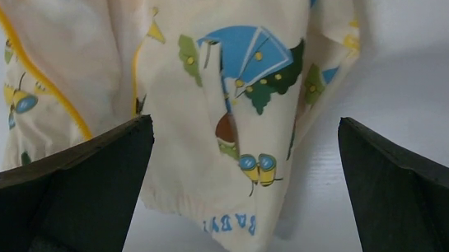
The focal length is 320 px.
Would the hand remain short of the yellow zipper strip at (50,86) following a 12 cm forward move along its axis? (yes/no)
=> no
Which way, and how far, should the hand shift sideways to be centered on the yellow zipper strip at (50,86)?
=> About 162 mm left.
